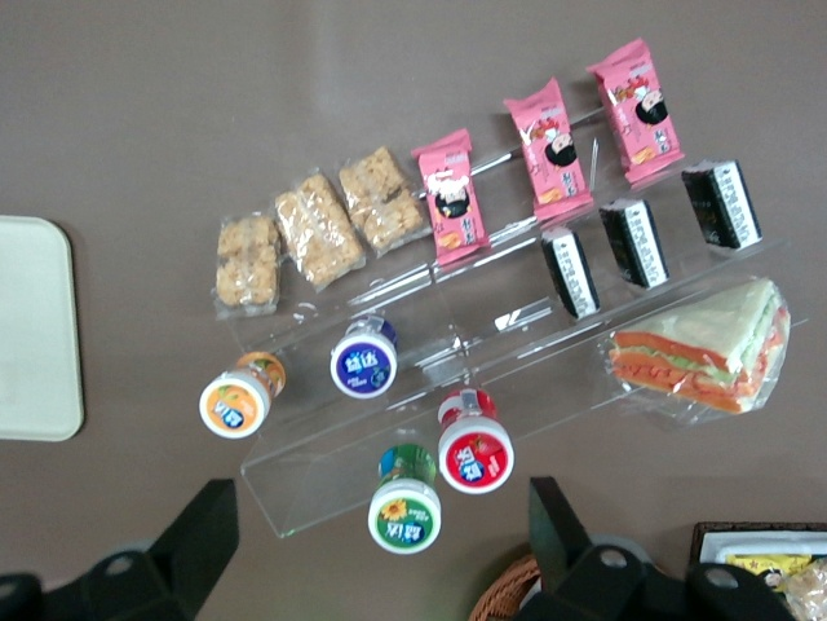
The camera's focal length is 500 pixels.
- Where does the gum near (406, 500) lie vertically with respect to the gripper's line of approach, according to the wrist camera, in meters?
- Down by 0.114 m.
